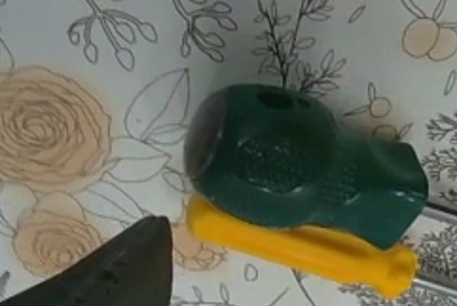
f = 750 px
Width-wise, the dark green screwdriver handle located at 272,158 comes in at 3 cm.
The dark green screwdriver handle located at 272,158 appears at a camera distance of 17 cm.
